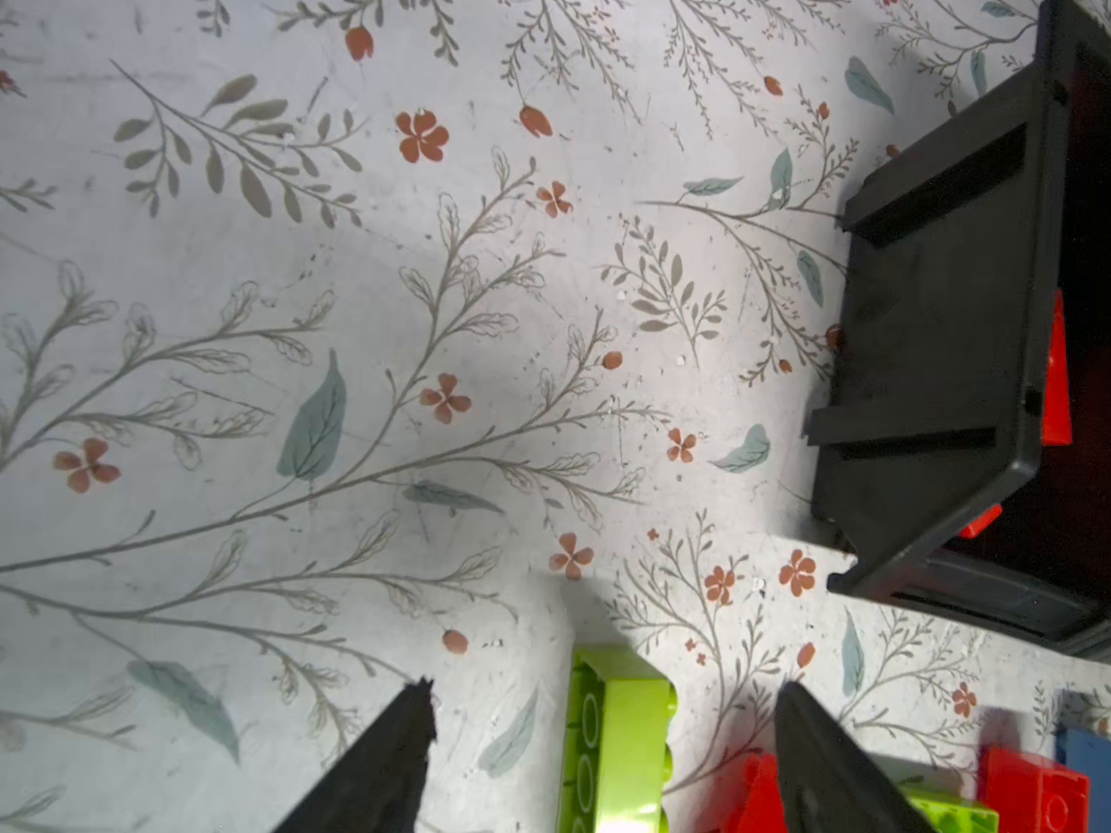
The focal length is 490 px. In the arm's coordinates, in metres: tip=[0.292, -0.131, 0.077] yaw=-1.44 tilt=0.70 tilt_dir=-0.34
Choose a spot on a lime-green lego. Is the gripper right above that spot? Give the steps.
Lime-green lego: at (617, 753)
Where the gripper would land: (529, 633)
Offset right in the picture ≈ 0.015 m
Offset up in the picture ≈ -0.021 m
Picture right, in the arm's axes = (cos(yaw), sin(yaw)) = (cos(-1.44), sin(-1.44)) = (0.130, -0.991)
Picture up, in the arm's axes = (-sin(yaw), cos(yaw)) = (0.991, 0.130)
Move = offset right × picture right + offset up × picture up = 0.015 × (0.130, -0.991) + (-0.021) × (0.991, 0.130) = (-0.019, -0.018) m
Goal = tip + move = (0.292, -0.131) + (-0.019, -0.018) = (0.273, -0.149) m
Length of the move = √((-0.019)² + (-0.018)²) = 0.026 m
Lined up (within 0.02 m)? 0.026 ≥ 0.02, so no
